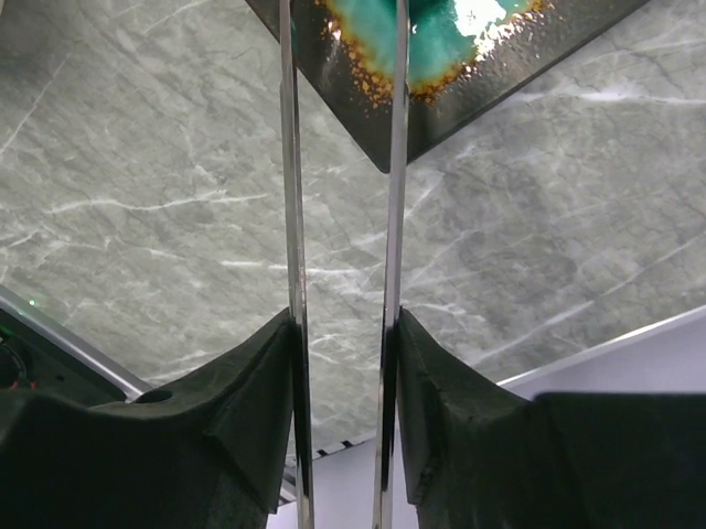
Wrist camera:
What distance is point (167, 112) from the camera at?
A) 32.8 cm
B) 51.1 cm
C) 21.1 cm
C

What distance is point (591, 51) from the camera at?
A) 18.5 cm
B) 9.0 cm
A

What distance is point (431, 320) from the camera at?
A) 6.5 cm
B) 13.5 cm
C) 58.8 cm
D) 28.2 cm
D

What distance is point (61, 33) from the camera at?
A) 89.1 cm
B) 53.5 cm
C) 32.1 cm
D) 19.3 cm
D

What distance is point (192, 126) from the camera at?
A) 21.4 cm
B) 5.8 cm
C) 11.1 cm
A

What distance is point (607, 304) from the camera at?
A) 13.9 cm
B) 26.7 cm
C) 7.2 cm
B

